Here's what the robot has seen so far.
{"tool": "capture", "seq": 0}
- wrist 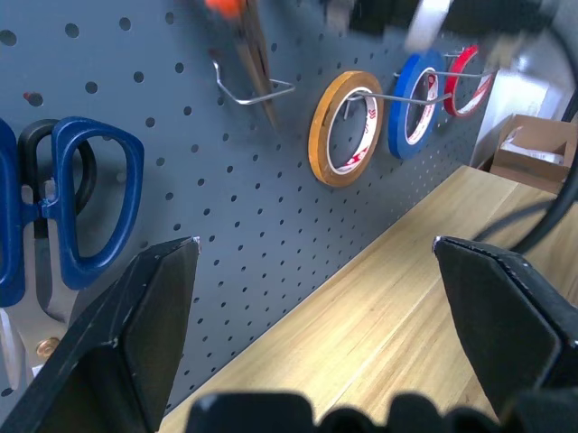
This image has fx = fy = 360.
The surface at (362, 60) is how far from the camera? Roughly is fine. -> approximately 307 mm
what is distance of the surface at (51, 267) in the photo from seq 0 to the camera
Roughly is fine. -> approximately 151 mm
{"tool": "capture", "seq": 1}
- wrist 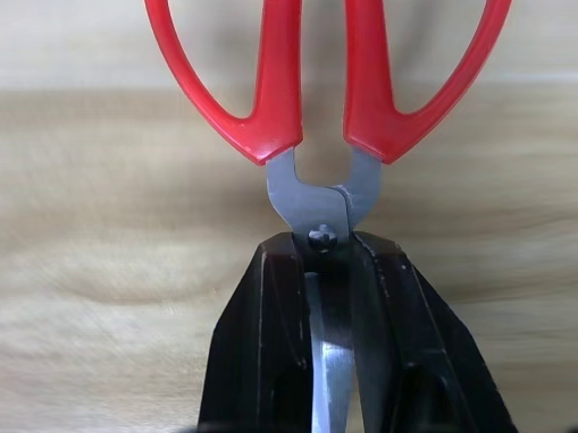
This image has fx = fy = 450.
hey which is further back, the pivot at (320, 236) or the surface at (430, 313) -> the pivot at (320, 236)
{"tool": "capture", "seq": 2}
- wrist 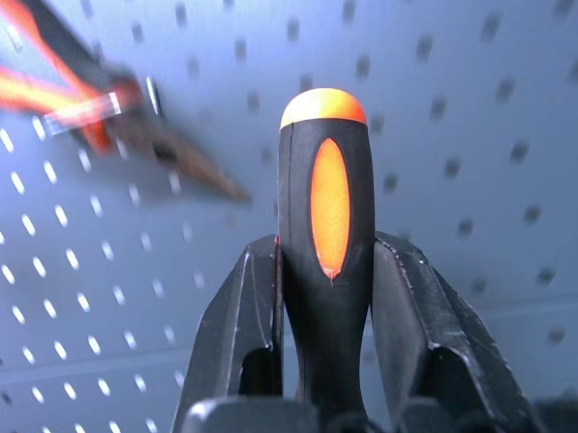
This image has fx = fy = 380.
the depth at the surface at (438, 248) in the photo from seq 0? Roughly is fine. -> approximately 110 mm
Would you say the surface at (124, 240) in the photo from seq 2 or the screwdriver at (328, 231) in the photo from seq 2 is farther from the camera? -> the surface at (124, 240) in the photo from seq 2
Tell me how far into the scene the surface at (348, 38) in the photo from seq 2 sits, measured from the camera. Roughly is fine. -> approximately 149 mm
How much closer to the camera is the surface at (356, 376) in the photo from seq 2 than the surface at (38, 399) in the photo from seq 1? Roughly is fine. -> 47 mm
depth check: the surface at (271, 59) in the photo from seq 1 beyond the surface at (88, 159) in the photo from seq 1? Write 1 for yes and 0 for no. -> 0
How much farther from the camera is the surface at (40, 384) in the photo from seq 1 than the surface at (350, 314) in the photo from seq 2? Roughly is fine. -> 50 mm
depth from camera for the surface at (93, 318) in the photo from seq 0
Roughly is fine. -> approximately 65 mm
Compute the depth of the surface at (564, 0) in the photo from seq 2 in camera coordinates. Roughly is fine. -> approximately 135 mm
